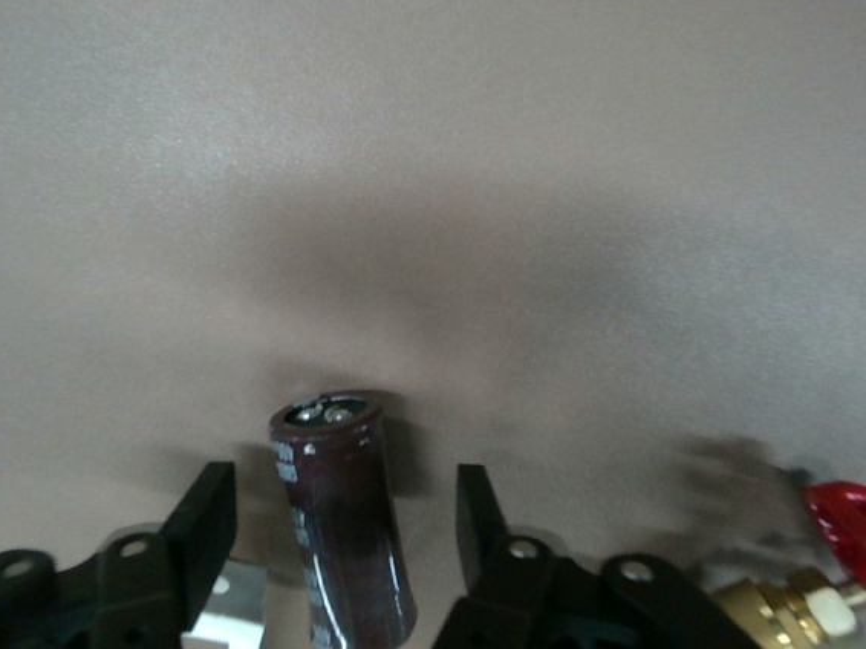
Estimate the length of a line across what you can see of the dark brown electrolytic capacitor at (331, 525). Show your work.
Actual size ≈ 2.5 cm
Opposite edges: (295, 532), (394, 515)
Apparent size = √((394 − 295)² + (532 − 515)²) = 100 px
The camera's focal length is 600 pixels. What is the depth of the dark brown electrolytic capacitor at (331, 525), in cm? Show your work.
Depth = focal length × actual size ÷ apparent size = 600 × 2.5 ÷ 100 = 15.0 cm
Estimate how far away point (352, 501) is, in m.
0.141
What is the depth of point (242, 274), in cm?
16.1
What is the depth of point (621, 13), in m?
0.151
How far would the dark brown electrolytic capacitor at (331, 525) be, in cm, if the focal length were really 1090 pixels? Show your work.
Depth = focal length × actual size ÷ apparent size = 1090 × 2.5 ÷ 100 = 27.2 cm
